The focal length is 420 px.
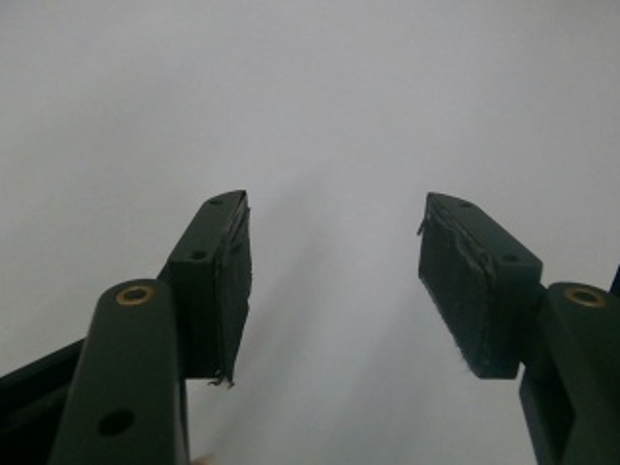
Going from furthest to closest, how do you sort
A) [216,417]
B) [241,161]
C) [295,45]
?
[295,45], [241,161], [216,417]

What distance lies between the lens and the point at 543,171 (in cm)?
19.3

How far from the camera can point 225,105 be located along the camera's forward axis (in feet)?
0.573

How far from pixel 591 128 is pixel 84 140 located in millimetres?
231

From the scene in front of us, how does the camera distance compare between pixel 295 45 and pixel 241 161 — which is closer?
pixel 241 161

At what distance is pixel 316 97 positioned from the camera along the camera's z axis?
0.184 metres

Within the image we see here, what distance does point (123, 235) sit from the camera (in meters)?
0.151

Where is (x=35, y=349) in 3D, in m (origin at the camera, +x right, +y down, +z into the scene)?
(-0.089, 0.038, 0.135)

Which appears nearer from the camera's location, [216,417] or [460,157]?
[216,417]

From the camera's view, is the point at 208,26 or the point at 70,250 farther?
the point at 208,26

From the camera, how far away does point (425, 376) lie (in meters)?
0.155

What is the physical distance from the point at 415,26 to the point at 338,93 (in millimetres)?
60

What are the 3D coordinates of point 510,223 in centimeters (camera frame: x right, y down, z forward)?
(8.7, -0.4, 18.1)

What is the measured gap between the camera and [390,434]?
0.146 m

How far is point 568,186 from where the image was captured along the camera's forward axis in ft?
0.633

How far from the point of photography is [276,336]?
0.150 metres

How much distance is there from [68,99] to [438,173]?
154 millimetres

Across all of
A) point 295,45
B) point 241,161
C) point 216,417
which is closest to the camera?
point 216,417

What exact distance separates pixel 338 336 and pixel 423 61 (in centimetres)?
13.6

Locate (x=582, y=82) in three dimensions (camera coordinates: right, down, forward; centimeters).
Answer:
(14.0, -7.7, 21.5)

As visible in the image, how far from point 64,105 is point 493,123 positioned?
18.4cm

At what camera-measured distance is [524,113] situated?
20.2 cm

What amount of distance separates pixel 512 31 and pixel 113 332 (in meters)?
0.236
